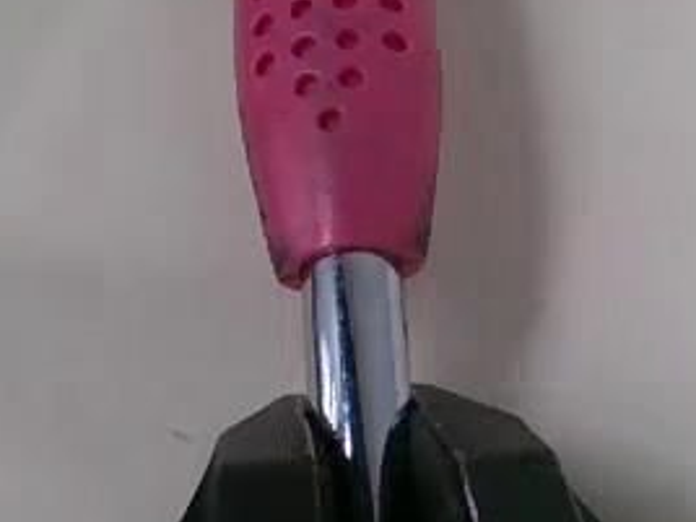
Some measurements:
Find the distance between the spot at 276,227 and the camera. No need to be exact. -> 0.10 metres
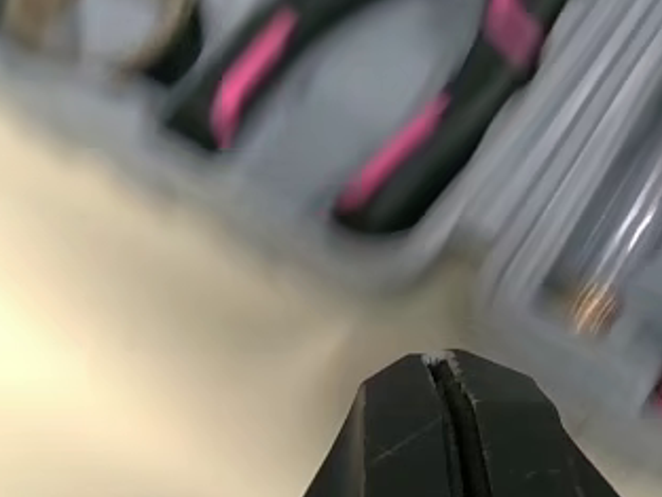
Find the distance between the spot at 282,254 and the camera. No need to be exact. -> 0.16 metres
